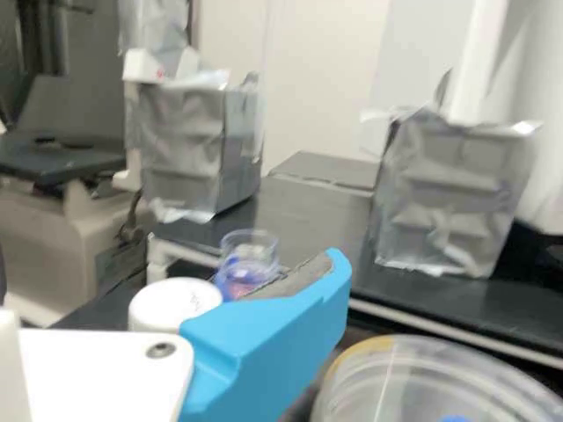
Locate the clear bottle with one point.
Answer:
(248,259)

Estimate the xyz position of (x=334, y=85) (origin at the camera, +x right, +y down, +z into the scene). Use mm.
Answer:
(133, -337, 1034)

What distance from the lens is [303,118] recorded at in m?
1.084

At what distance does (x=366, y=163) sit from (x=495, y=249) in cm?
50.5

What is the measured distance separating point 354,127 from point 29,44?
0.785 m

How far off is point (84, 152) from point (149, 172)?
12.8 cm

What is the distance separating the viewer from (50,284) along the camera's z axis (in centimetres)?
44.6

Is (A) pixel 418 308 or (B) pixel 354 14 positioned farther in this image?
(B) pixel 354 14

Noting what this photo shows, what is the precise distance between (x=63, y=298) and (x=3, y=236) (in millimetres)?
106

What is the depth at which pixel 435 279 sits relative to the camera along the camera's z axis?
29.4 cm

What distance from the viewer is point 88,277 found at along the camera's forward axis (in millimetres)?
425

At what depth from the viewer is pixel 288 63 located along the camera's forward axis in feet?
3.479

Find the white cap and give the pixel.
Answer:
[174,301]

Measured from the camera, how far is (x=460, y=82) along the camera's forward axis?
0.878ft

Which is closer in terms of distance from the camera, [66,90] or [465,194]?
[465,194]

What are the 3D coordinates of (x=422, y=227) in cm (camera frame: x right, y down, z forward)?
(10.6, 1.3, 29.7)

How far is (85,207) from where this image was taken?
422mm

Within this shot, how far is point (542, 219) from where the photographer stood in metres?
0.296

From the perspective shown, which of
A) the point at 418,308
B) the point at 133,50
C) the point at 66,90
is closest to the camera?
the point at 418,308
